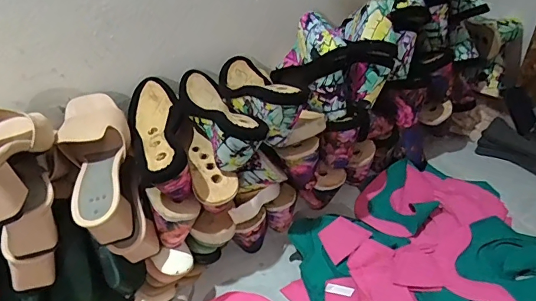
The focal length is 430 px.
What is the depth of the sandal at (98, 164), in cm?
58.3
